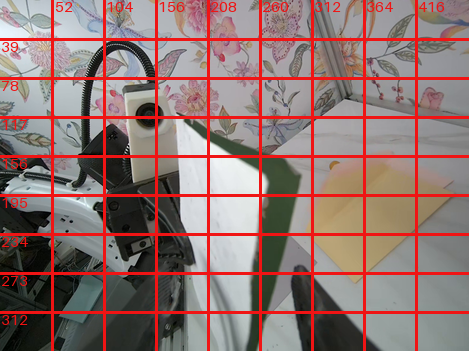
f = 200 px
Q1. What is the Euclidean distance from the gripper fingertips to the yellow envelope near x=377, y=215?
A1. approx. 406mm

